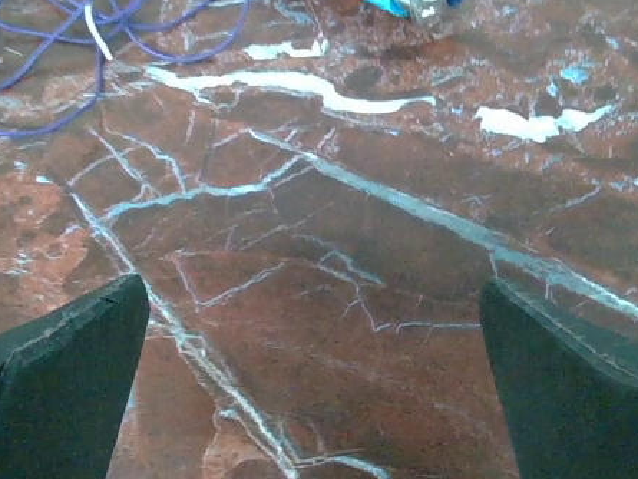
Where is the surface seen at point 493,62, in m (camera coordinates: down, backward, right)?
(-0.076, -0.239, 0.075)

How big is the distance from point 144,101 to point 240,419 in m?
0.138

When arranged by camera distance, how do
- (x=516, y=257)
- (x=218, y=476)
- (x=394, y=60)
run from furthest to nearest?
(x=394, y=60) → (x=516, y=257) → (x=218, y=476)

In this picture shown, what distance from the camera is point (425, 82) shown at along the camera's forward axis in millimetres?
236

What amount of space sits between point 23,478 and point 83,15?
230 mm

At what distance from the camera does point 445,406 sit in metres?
0.187

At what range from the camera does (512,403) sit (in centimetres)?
13.0

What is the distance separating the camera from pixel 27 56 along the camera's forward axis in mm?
251

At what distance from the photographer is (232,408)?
18.9 centimetres

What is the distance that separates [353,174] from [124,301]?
0.112 m

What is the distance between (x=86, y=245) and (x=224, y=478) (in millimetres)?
100

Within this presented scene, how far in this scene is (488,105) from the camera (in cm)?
23.1

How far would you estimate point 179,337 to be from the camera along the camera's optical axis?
19.9cm

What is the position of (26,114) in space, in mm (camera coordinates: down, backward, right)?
(-54, -239, -126)

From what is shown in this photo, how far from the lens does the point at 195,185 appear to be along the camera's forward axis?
0.222m

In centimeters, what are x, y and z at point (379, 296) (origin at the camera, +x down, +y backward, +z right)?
(2.0, -20.2, 2.1)

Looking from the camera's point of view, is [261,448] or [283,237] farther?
[283,237]

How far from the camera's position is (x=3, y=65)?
25.0cm

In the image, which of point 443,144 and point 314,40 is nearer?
point 443,144

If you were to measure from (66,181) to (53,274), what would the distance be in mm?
40

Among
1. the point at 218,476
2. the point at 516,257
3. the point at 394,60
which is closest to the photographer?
the point at 218,476

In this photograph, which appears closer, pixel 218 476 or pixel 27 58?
pixel 218 476
